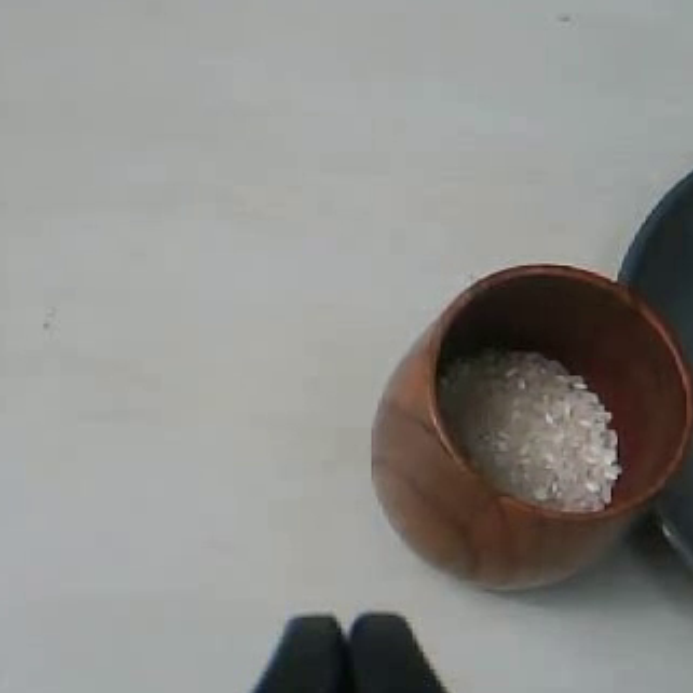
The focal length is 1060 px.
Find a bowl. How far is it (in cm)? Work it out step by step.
Pixel: (493, 538)
Endpoints: (415, 552), (642, 302)
Apparent span = sqrt((642 - 415)**2 + (552 - 302)**2) = 338 px
Actual span ~ 8.7 cm
Distance = focal length * actual span / apparent span = 1060 * 8.7 / 338 = 27.3 cm
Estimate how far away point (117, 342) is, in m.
0.325
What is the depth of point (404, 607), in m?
0.306
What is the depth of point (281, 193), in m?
0.353
